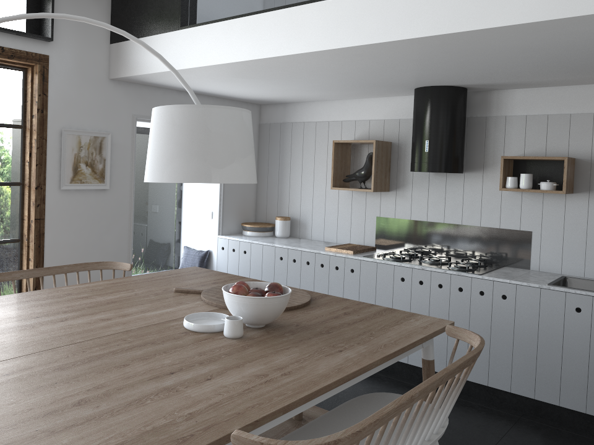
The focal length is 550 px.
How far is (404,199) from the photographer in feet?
16.2

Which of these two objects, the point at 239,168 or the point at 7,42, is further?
the point at 7,42

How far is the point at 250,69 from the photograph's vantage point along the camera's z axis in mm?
3781

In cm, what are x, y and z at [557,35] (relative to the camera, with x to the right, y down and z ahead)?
(125, -90, 265)

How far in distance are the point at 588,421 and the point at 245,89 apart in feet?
11.6

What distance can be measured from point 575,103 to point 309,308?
268 cm

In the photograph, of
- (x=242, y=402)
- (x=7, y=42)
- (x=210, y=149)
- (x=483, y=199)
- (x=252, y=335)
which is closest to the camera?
(x=242, y=402)

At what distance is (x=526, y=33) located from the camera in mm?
2614

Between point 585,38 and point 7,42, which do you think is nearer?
point 585,38

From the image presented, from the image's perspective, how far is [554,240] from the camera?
422 cm

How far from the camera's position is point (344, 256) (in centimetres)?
467

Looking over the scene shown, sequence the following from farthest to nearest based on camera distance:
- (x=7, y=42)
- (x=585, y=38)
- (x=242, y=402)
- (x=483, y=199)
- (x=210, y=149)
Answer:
(x=483, y=199), (x=7, y=42), (x=585, y=38), (x=210, y=149), (x=242, y=402)

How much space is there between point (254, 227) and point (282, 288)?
121 inches

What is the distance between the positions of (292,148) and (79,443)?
4496 mm

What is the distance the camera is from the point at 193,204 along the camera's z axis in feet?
19.0

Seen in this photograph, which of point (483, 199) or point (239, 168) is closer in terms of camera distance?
point (239, 168)

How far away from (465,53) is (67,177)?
3015 mm

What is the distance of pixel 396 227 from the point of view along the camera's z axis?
499cm

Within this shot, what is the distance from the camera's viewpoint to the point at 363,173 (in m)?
4.93

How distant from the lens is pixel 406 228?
4.93 metres

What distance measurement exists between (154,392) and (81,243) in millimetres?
2966

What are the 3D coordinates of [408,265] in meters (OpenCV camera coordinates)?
(0.86, 0.33, 4.32)

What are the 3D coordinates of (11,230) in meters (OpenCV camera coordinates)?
(-2.15, 0.06, 4.04)
